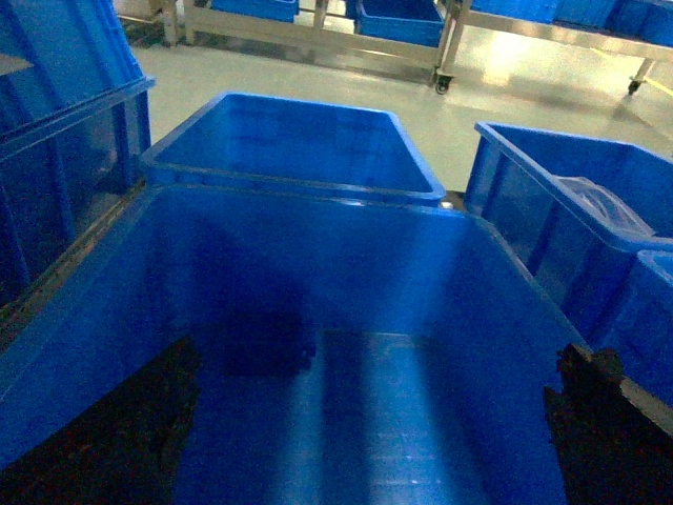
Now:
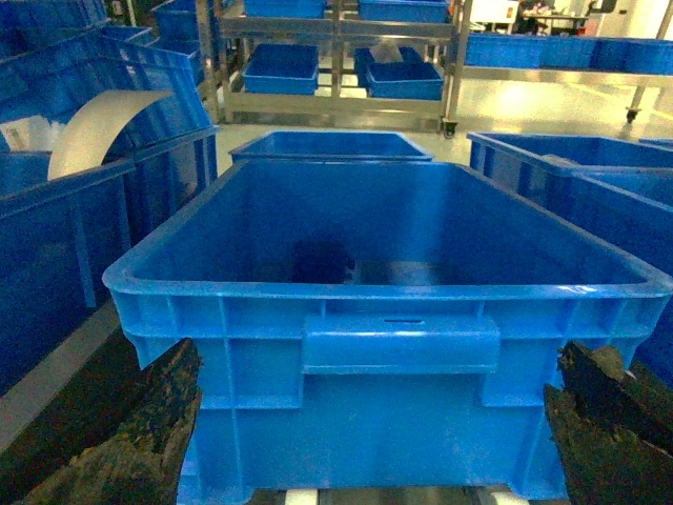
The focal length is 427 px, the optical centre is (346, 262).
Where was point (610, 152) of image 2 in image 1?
[637, 169]
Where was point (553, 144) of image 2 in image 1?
[576, 150]
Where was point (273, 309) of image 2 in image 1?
out of view
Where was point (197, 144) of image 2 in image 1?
[115, 110]
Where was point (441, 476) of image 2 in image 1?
out of view
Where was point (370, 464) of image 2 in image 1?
out of view
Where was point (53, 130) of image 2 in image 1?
out of view
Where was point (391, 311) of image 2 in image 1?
out of view
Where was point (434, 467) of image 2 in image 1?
out of view
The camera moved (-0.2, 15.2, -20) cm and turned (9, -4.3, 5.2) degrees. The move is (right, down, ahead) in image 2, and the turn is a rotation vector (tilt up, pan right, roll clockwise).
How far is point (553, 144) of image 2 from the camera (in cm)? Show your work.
Match in image 1: (576, 150)
Lens distortion: small
Corrected for the turn = (576, 150) rotated by (-9, 4.3, -5.2) degrees = (602, 194)
Shift in y = 194 - 144 = 50 px
Pixels from centre = 194 - 262 = -68 px
Depth = (focal length · move down - pixels from centre · move ahead) / shift = (427 · 15.2 - (-68) · (-20)) / 50 = (6490.4 - 1360) / 50 = 5130.4 / 50 = 102.6 cm
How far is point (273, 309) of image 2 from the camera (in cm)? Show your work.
Match in image 1: out of view, so can't triangulate
Depth by eye ≈ 22.2 cm
